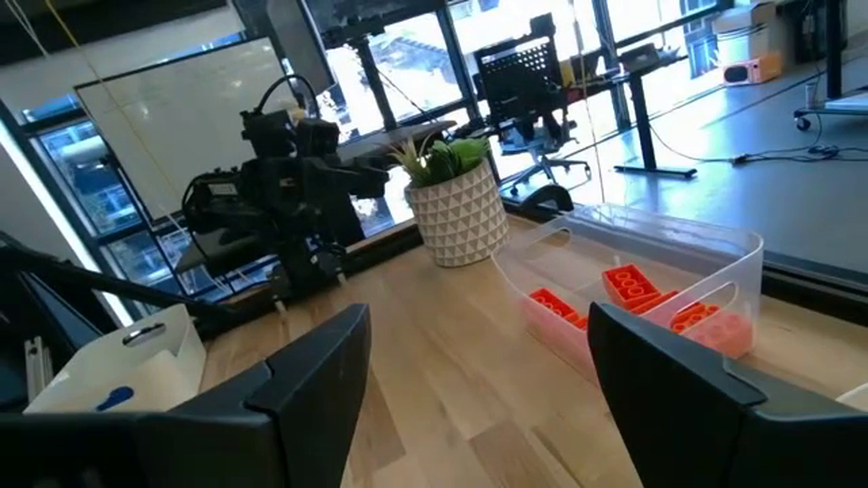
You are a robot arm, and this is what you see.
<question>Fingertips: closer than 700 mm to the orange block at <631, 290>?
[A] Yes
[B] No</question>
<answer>[A] Yes</answer>
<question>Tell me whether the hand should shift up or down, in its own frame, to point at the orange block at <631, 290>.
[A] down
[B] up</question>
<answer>[A] down</answer>
